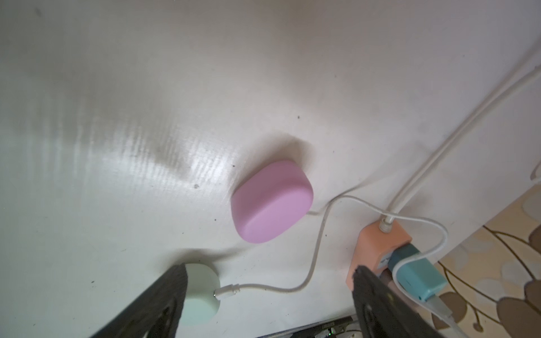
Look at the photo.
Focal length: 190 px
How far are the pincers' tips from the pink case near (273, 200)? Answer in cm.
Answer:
My estimate: 3.9cm.
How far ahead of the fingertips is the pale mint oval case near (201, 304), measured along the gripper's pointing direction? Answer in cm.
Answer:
Roughly 2.6cm.
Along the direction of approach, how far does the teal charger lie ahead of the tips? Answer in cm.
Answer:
6.5cm from the fingertips.
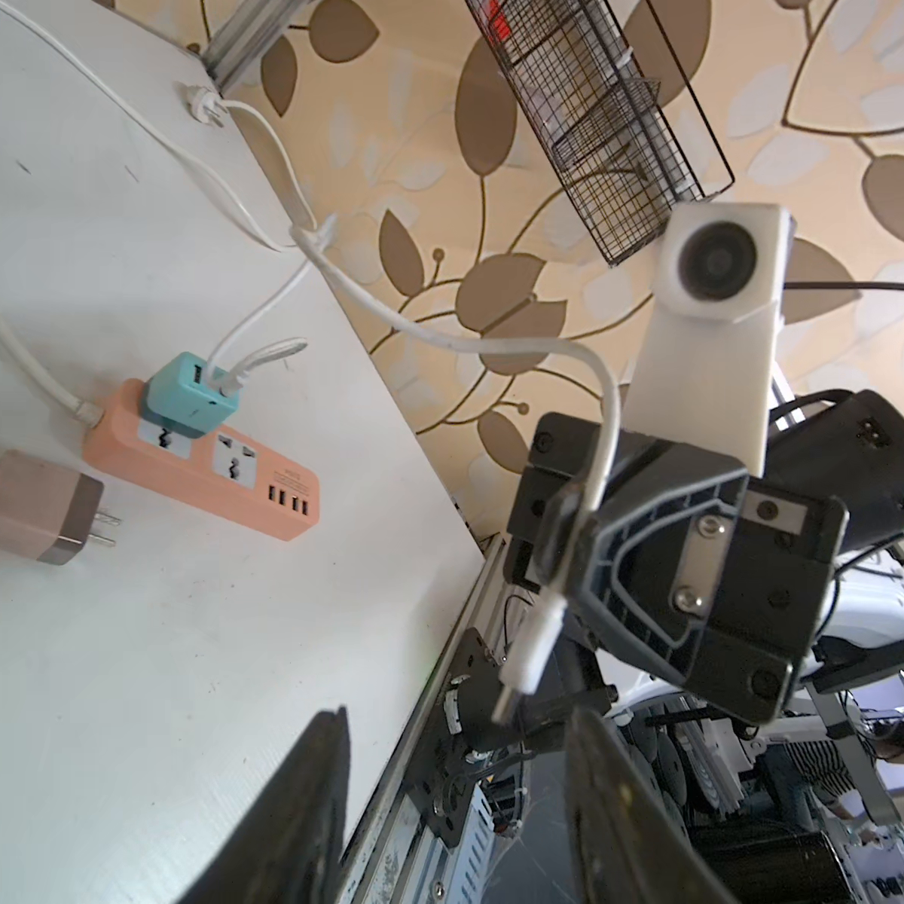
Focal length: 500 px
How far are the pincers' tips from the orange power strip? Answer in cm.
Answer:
My estimate: 29.1cm.
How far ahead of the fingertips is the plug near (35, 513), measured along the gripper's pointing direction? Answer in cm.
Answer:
Roughly 14.5cm.
